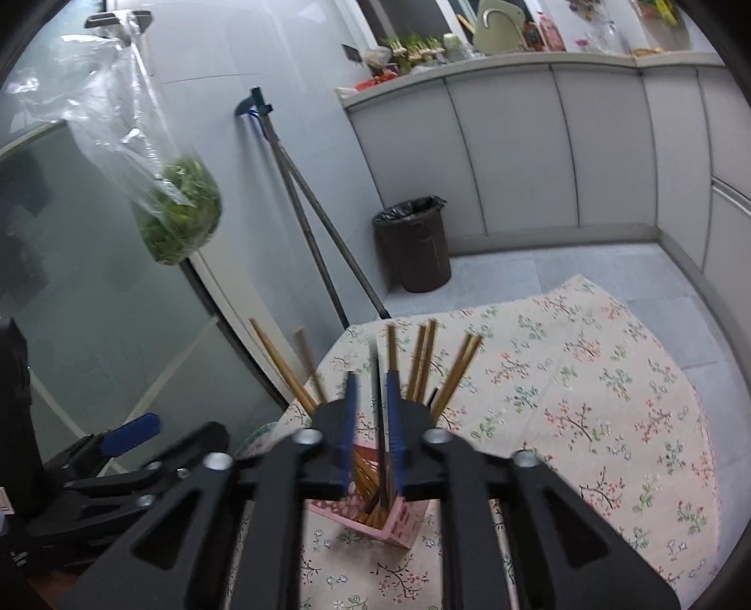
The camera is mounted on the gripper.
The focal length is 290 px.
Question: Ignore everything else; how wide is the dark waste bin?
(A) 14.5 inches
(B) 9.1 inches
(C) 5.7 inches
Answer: B

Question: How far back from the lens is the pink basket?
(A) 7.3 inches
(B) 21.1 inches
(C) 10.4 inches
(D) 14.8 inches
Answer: A

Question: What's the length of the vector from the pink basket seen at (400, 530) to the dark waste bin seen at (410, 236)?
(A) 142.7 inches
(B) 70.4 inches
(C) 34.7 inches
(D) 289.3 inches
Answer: C

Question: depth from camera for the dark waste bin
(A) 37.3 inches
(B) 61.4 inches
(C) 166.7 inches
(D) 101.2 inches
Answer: A

